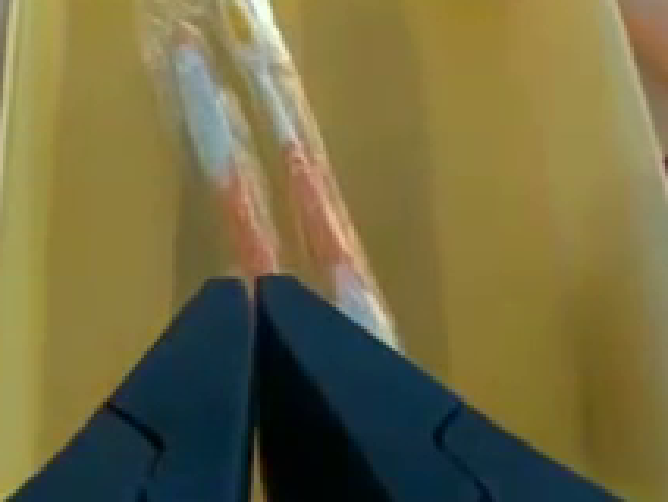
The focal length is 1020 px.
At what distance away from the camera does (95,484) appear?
0.063m

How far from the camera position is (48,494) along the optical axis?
2.41 inches

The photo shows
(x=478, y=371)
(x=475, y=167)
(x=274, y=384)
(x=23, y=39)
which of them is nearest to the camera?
(x=274, y=384)

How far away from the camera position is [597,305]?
12.94 inches

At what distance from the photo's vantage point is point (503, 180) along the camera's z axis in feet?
1.184

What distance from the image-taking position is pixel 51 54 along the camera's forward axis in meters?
0.348

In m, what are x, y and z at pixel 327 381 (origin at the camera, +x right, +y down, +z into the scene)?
(-0.001, 0.010, 0.081)

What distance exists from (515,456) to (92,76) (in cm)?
31.0

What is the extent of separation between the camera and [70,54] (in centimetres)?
35.8

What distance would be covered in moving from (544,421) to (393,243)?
71 mm

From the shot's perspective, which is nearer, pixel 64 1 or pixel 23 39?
pixel 23 39

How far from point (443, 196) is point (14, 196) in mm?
148

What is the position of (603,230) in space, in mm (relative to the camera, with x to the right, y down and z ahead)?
(79, -7, 321)

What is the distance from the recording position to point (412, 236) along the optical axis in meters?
0.348

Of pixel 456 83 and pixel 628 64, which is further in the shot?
pixel 456 83

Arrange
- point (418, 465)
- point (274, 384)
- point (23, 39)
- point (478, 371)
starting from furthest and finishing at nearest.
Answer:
1. point (478, 371)
2. point (23, 39)
3. point (274, 384)
4. point (418, 465)

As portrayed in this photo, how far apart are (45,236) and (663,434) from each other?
0.189m

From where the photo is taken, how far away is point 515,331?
339mm

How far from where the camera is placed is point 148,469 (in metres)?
0.065

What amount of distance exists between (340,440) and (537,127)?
1.010 feet

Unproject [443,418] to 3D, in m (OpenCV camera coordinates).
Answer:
(0.007, 0.012, 0.076)

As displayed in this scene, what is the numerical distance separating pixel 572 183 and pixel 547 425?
7.7 cm

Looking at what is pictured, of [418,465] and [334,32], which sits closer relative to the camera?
[418,465]
